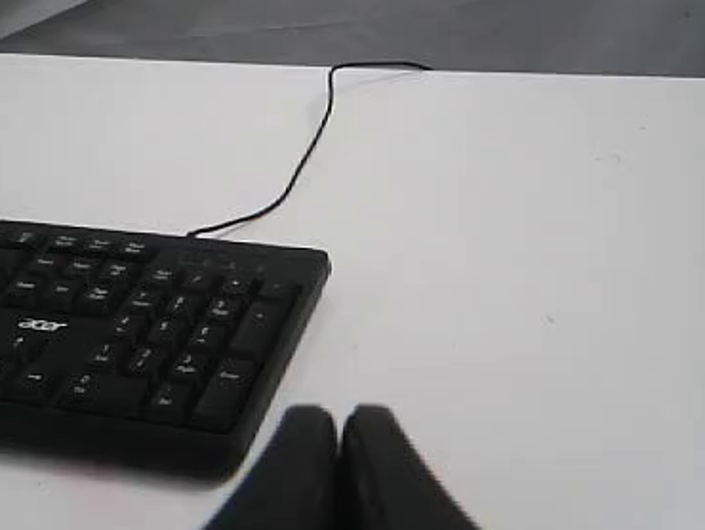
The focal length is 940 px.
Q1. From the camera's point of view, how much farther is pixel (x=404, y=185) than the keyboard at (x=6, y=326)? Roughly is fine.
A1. I'd say 139 mm.

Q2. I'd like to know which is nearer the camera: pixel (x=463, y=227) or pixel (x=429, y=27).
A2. Pixel (x=463, y=227), I think.

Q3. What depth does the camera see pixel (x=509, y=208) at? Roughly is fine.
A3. It's about 530 mm away.

